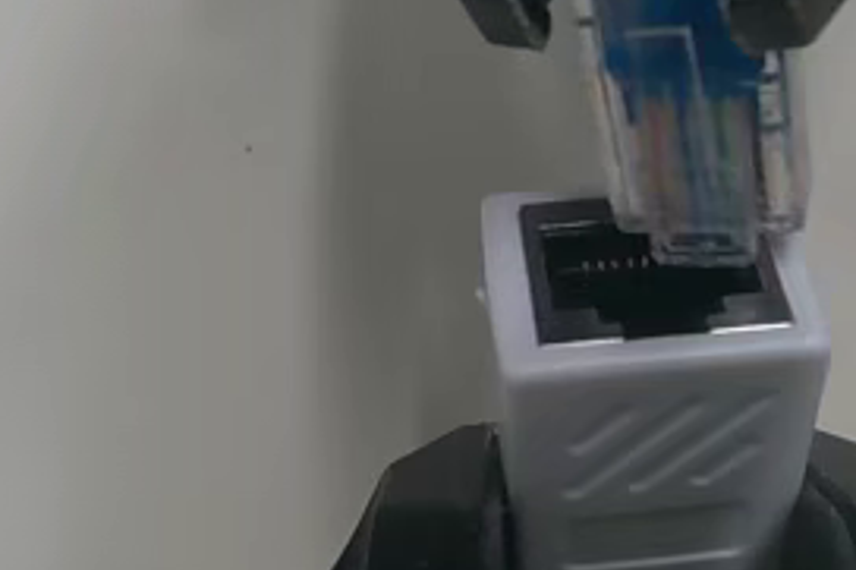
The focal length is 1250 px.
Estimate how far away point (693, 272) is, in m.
0.078
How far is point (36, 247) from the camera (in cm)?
13.1
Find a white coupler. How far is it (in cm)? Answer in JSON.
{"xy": [649, 433], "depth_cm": 7.8}
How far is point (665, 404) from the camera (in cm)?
7.6
